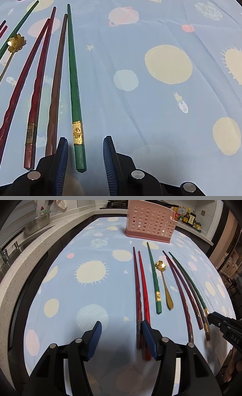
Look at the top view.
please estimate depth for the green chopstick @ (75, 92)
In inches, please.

It's 6.0 inches away.

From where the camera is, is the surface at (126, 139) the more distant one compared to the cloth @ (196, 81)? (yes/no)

No

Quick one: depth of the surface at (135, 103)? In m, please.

The camera is 0.148 metres from the surface at (135, 103).

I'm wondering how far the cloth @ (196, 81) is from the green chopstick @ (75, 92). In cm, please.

11.8 centimetres

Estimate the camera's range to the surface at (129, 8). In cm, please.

22.3 centimetres from the camera.

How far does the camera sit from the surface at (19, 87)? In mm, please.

156 millimetres or so.

